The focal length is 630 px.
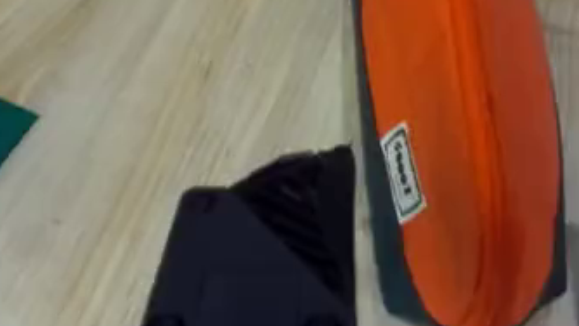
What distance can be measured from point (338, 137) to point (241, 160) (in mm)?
48

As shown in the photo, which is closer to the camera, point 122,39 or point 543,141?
point 543,141

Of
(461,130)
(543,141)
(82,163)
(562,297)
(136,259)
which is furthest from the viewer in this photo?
(82,163)

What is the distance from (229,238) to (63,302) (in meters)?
0.186

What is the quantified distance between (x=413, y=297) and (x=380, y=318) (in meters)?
0.017

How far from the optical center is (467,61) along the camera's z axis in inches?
8.08

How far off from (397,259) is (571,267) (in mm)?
76

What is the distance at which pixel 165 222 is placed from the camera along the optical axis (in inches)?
11.79

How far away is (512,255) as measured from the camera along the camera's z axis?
0.204 meters

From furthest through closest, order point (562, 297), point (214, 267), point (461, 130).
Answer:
point (562, 297) → point (461, 130) → point (214, 267)

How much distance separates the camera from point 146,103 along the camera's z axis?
1.077 ft

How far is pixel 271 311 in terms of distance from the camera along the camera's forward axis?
0.112 meters

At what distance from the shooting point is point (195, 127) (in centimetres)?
31.9

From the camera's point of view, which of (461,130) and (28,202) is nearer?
(461,130)

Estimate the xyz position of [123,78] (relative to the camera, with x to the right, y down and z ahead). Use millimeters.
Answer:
(-85, -44, 336)

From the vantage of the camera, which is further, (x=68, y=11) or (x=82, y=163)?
(x=68, y=11)

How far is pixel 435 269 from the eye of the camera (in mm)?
231

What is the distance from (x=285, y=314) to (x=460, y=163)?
11.5cm

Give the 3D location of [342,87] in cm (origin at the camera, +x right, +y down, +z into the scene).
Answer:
(2.7, -3.8, 31.9)

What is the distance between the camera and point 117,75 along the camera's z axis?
338 mm

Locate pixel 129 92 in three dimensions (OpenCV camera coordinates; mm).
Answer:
(-81, -36, 332)

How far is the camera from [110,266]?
29.4cm

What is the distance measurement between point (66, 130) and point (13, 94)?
0.128 ft
